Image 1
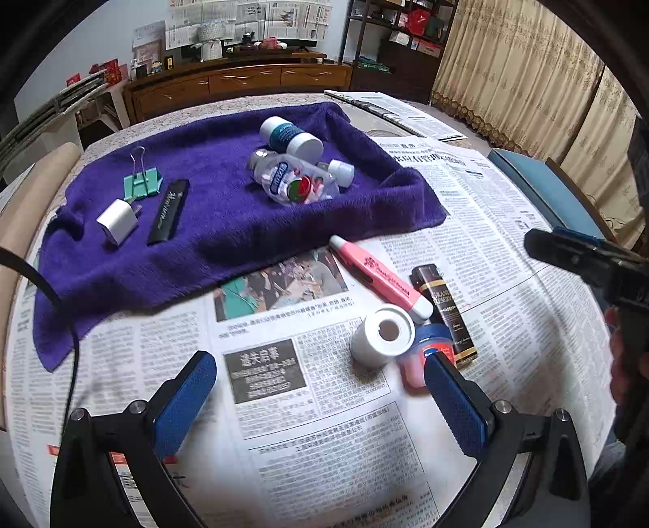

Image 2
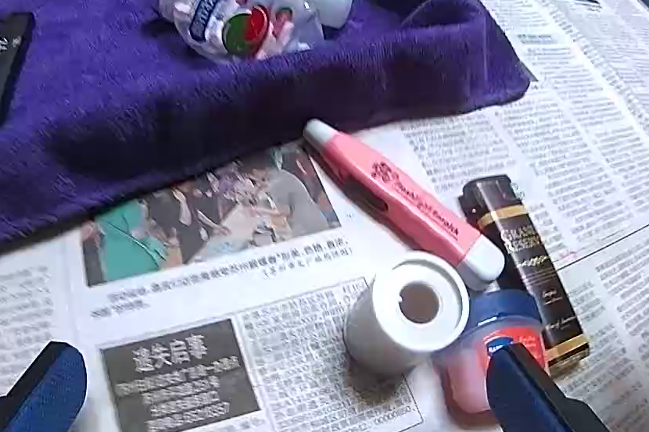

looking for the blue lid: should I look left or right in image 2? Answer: right
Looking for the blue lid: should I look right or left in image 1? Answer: right
